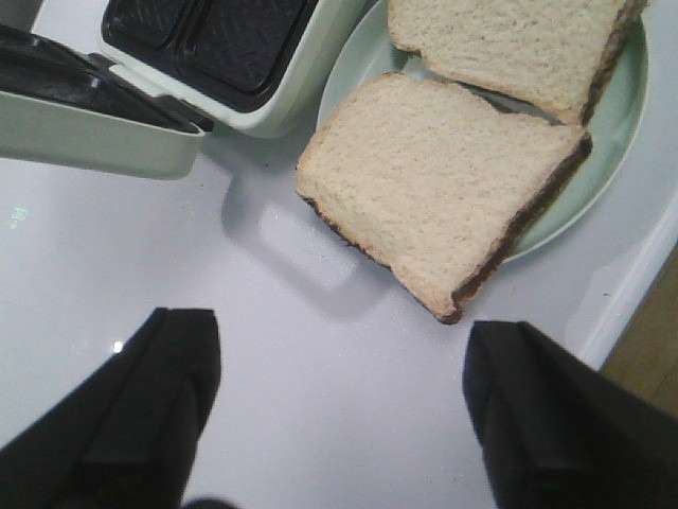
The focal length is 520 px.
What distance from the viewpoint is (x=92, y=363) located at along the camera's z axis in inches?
18.43

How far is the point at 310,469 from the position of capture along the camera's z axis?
312 millimetres

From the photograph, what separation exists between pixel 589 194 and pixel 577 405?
187 millimetres

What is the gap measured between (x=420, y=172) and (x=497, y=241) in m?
0.060

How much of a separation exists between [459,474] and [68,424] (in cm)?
23.1

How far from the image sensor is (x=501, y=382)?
89 millimetres

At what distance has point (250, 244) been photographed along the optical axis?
0.379 meters

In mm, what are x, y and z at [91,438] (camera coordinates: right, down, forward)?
(-34, 29, 72)

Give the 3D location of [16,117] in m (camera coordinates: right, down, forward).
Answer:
(-0.135, -0.047, 0.219)

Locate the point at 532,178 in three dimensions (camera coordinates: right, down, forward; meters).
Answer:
(0.088, -0.024, 0.239)

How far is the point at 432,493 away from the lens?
0.876 ft

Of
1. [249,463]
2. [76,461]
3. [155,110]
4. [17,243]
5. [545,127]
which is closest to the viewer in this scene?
[76,461]

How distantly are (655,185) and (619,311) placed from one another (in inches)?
2.30

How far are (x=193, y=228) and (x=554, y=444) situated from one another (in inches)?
14.89

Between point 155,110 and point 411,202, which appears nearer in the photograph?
point 411,202

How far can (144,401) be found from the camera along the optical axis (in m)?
0.080

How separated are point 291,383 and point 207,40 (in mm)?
241

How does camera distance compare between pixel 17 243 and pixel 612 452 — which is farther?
pixel 17 243

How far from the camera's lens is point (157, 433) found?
0.243 ft

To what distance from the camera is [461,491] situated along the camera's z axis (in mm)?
259

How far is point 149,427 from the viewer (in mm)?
75

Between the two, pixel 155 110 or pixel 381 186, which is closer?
pixel 381 186

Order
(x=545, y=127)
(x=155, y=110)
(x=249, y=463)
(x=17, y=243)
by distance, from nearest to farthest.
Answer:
1. (x=545, y=127)
2. (x=155, y=110)
3. (x=249, y=463)
4. (x=17, y=243)
